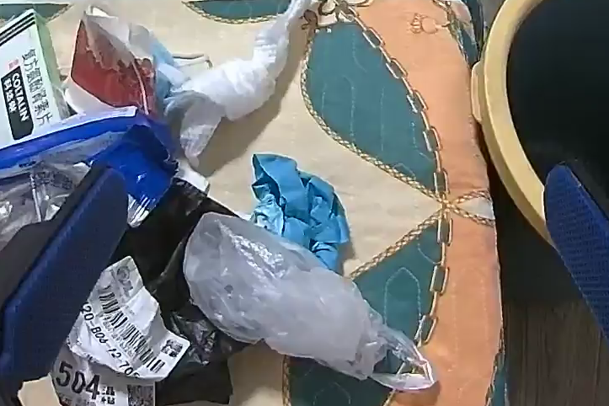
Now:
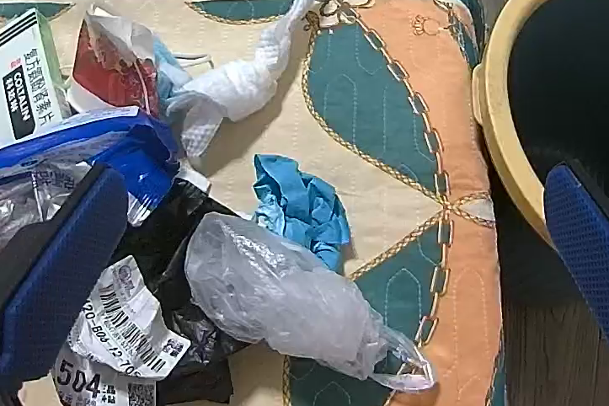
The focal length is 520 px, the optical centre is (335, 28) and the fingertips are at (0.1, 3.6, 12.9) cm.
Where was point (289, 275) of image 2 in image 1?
[287, 275]
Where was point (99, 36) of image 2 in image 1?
[97, 36]
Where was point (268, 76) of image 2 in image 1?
[266, 75]
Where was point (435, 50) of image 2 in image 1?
[433, 48]
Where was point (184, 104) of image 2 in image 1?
[183, 103]
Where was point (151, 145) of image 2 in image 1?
[148, 145]
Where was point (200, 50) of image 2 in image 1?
[198, 50]
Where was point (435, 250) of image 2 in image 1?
[434, 249]
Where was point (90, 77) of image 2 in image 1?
[88, 77]
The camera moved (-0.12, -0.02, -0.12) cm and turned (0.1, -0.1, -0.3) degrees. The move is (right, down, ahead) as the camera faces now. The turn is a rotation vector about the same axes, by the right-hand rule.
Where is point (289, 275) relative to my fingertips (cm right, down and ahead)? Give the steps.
In image 1: (287, 275)
Lens distortion: too large to triangulate
Depth ≈ 19.8 cm
Right of the camera ≈ -1.9 cm
Down from the camera ≈ 10.3 cm
Offset = (right, down, depth) - fingertips = (-1.9, 10.3, 19.8) - (0.1, 3.6, 12.9) = (-2.0, 6.7, 6.9) cm
Between the fingers? no
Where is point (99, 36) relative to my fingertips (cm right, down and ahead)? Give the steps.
In image 1: (97, 36)
Lens distortion: too large to triangulate
Depth ≈ 31.3 cm
Right of the camera ≈ -15.3 cm
Down from the camera ≈ 0.5 cm
Offset = (right, down, depth) - fingertips = (-15.3, 0.5, 31.3) - (0.1, 3.6, 12.9) = (-15.4, -3.1, 18.4) cm
Between the fingers? no
